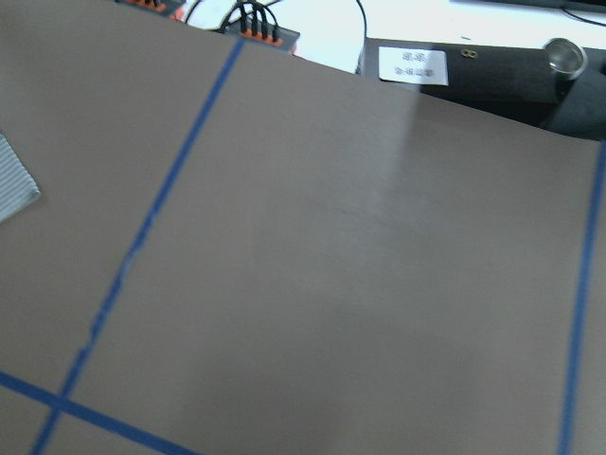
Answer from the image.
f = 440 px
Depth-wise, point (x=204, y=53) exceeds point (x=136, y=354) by 11 centimetres.
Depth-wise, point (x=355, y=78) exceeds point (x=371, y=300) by 8 centimetres.
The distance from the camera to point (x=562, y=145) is 45 centimetres.
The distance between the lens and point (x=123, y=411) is 36 centimetres.
